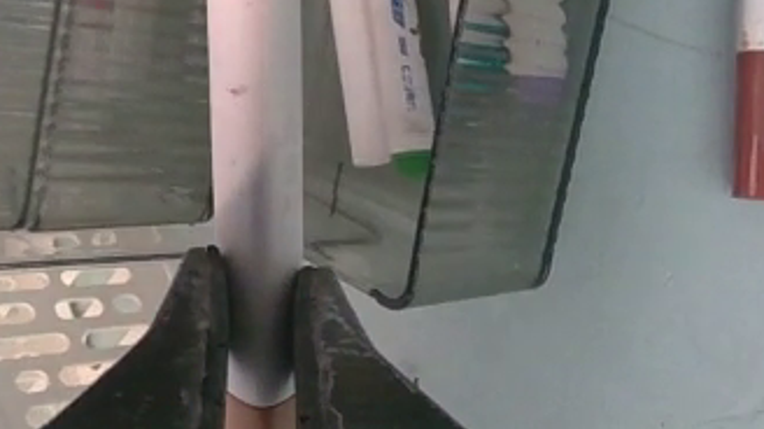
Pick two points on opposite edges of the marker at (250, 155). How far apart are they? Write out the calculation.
Physical size ≈ 1.2 cm
Endpoints: (213, 156), (302, 155)
Apparent size = √((302 - 213)² + (156 - 155)²) = 89 px
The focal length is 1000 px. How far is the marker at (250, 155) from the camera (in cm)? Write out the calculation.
Depth = focal length · physical size / apparent size = 1000 · 1.2 / 89 = 13.5 cm
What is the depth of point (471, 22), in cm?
20.2
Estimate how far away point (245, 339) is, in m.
0.109
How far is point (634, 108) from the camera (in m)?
0.233
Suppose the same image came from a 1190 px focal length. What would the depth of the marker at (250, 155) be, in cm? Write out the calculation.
Depth = focal length · physical size / apparent size = 1190 · 1.2 / 89 = 16.0 cm
